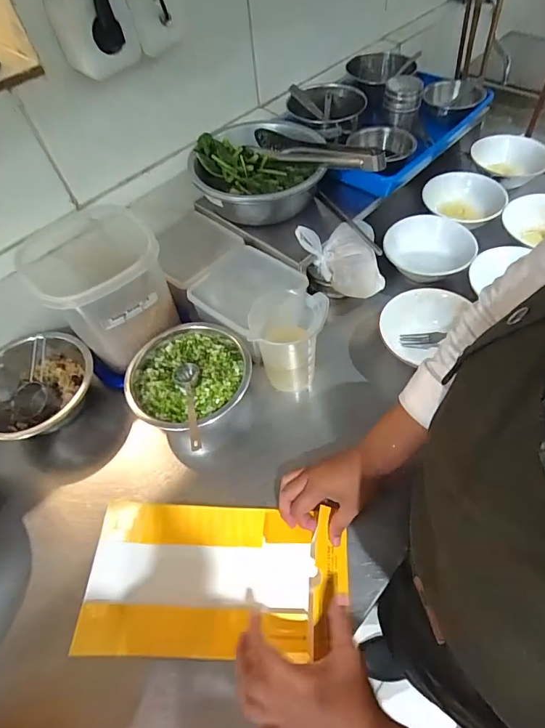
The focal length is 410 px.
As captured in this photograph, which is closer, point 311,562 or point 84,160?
point 311,562

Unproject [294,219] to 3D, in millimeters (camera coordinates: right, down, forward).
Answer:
(40, -242, 682)

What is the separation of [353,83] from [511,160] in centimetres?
39.1

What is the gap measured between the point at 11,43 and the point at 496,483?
0.748 meters

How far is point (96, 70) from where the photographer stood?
531 mm

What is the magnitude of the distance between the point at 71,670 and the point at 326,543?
315 millimetres

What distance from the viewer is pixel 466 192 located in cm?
78.9

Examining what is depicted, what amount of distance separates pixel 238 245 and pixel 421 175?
390 millimetres

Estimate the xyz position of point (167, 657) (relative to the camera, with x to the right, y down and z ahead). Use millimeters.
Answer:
(-109, 311, 434)

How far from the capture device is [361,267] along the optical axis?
2.091 feet

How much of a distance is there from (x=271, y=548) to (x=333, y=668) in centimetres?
15.7

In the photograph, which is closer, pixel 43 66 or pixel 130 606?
pixel 130 606

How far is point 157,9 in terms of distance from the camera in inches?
20.83

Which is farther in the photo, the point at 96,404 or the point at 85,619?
the point at 96,404

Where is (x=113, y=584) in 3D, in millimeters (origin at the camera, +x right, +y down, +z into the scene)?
(-178, 249, 467)

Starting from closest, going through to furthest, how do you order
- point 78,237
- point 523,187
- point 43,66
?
point 43,66 < point 78,237 < point 523,187

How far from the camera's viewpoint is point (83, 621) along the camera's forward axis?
1.399 feet

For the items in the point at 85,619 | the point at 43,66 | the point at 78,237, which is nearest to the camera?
the point at 85,619

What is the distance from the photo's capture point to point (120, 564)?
1.570ft

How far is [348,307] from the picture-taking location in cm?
70.9

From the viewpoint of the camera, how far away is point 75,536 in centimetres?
53.3

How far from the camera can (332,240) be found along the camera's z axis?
642 millimetres

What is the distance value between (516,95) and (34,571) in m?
1.448
